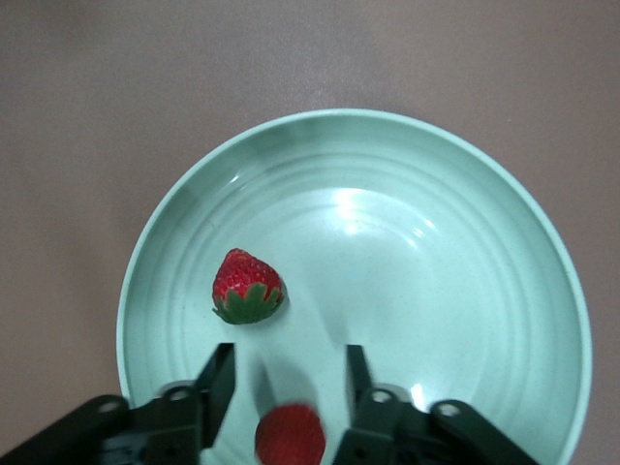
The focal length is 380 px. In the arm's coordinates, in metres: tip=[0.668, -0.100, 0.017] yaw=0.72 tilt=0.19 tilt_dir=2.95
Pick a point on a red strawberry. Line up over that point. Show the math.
Red strawberry: at (248, 295)
Going straight down, the gripper lands at: (295, 367)
Offset right in the picture ≈ -0.015 m
Offset up in the picture ≈ 0.037 m
Picture right, in the arm's axes = (cos(yaw), sin(yaw)) = (cos(0.72), sin(0.72)) = (0.752, 0.659)
Picture up, in the arm's axes = (-sin(yaw), cos(yaw)) = (-0.659, 0.752)
Move = offset right × picture right + offset up × picture up = -0.015 × (0.752, 0.659) + 0.037 × (-0.659, 0.752) = (-0.036, 0.018) m
Goal = tip + move = (0.668, -0.100) + (-0.036, 0.018) = (0.632, -0.082) m
Length of the move = √((-0.036)² + 0.018²) = 0.040 m
Lined up to begin with (within 0.02 m)? 0.040 ≥ 0.02, so no
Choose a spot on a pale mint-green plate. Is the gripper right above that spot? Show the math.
Pale mint-green plate: at (412, 252)
Going straight down, the gripper lands at: (295, 367)
Offset right in the picture ≈ 0.057 m
Offset up in the picture ≈ 0.054 m
Picture right, in the arm's axes = (cos(yaw), sin(yaw)) = (cos(0.72), sin(0.72)) = (0.752, 0.659)
Picture up, in the arm's axes = (-sin(yaw), cos(yaw)) = (-0.659, 0.752)
Move = offset right × picture right + offset up × picture up = 0.057 × (0.752, 0.659) + 0.054 × (-0.659, 0.752) = (0.007, 0.078) m
Goal = tip + move = (0.668, -0.100) + (0.007, 0.078) = (0.675, -0.022) m
Length of the move = √(0.007² + 0.078²) = 0.078 m
Lined up (within 0.02 m)? 0.078 ≥ 0.02, so no
